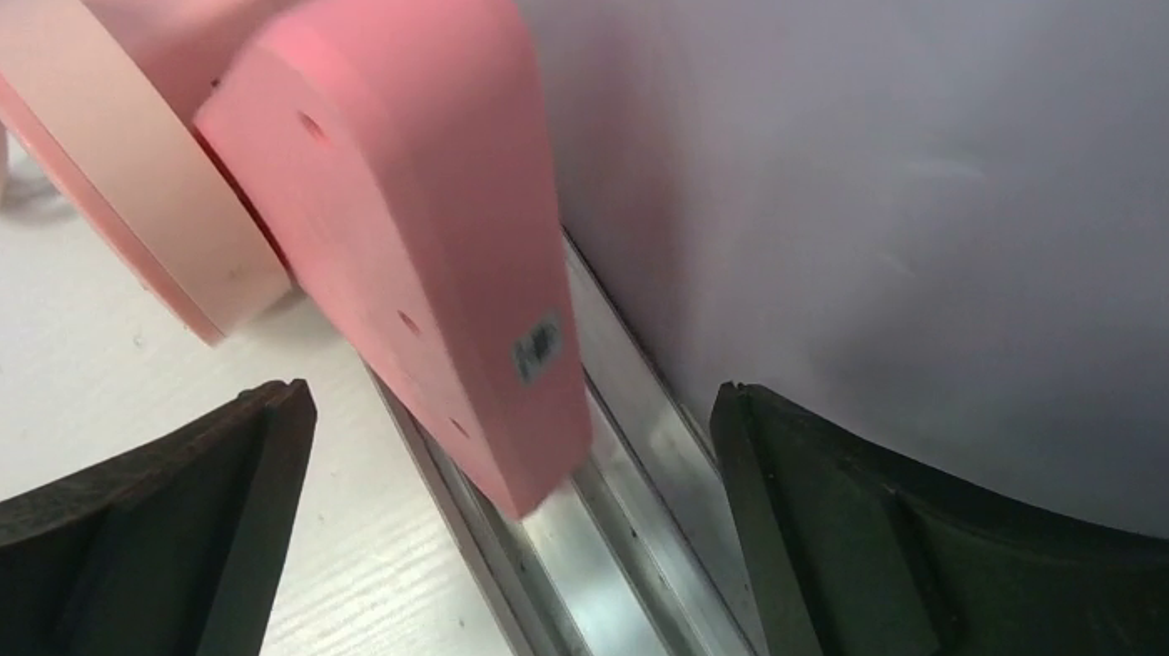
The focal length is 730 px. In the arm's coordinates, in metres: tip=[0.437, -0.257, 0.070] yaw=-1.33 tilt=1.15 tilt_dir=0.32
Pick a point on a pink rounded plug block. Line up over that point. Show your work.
Pink rounded plug block: at (371, 119)
Where the gripper would land: (510, 398)
Error right in the image ≈ -0.003 m
Error up in the image ≈ 0.023 m
Image right, in the arm's axes = (cos(yaw), sin(yaw)) = (cos(-1.33), sin(-1.33)) = (0.238, -0.971)
Image up, in the arm's axes = (-sin(yaw), cos(yaw)) = (0.971, 0.238)
Move = error right * image right + error up * image up = -0.003 * (0.238, -0.971) + 0.023 * (0.971, 0.238) = (0.022, 0.008) m
Target = tip + move = (0.437, -0.257) + (0.022, 0.008) = (0.459, -0.249) m
Distance to move = sqrt(0.022^2 + 0.008^2) = 0.023 m
Lined up before the move (within 0.02 m)? 0.023 >= 0.02, so no
